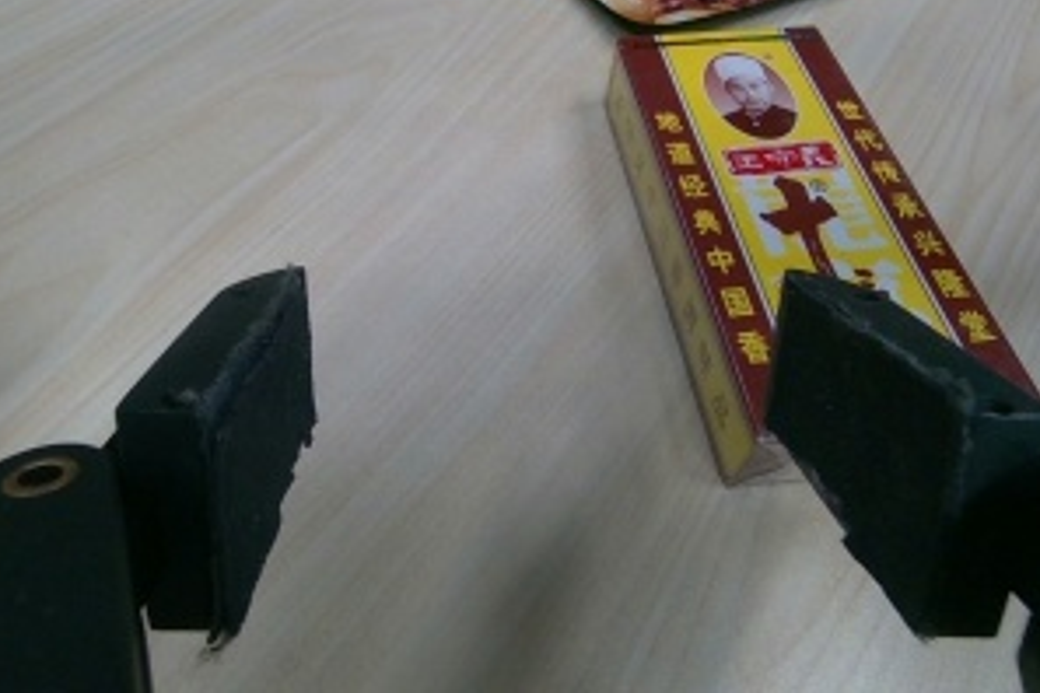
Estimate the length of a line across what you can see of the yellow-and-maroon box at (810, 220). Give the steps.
Real size ≈ 6.1 cm
Endpoints: (656, 269), (910, 189)
Apparent size = √((910 − 656)² + (269 − 189)²) = 266 px
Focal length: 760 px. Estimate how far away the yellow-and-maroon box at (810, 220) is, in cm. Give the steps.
Distance from the camera = focal length × real size / apparent size = 760 × 6.1 / 266 = 17.4 cm
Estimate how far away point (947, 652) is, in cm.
13.9
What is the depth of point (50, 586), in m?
0.054
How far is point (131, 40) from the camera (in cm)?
24.0
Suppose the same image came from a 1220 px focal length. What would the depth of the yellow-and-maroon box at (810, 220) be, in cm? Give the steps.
Distance from the camera = focal length × real size / apparent size = 1220 × 6.1 / 266 = 28.0 cm
